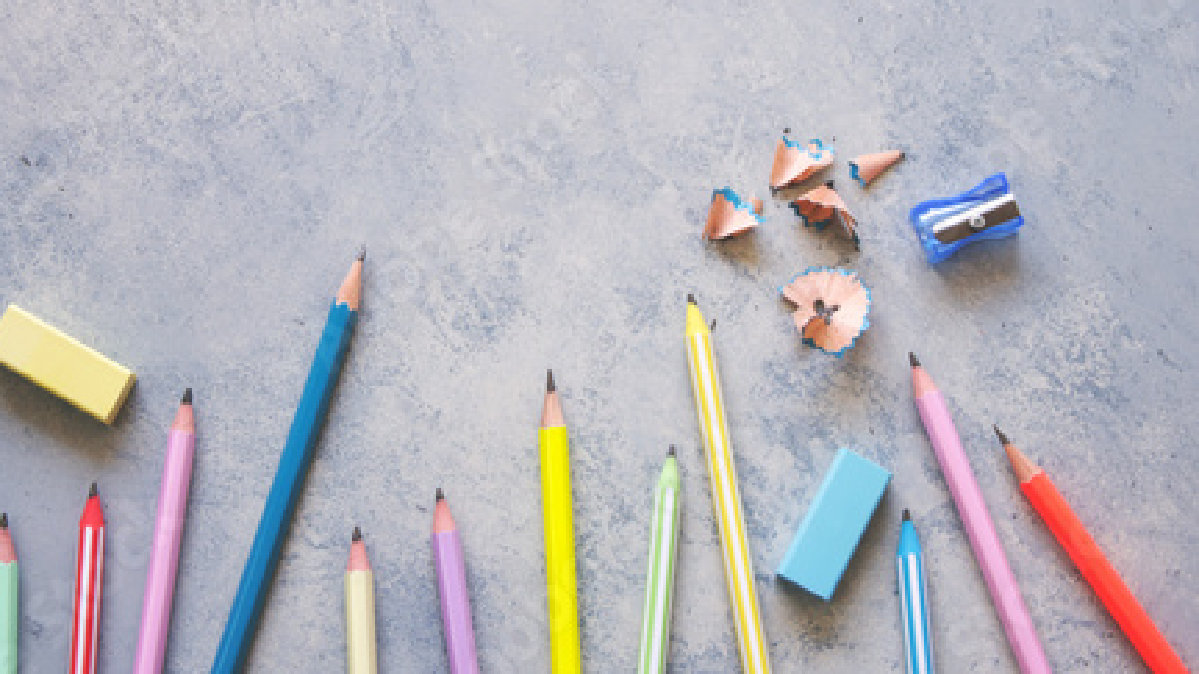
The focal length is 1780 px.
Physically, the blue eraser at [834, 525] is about 3 centimetres in length.
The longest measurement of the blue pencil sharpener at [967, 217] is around 2 centimetres.
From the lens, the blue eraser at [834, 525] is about 40 centimetres away.
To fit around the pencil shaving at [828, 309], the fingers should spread 2 centimetres.
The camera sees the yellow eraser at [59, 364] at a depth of 40 centimetres.
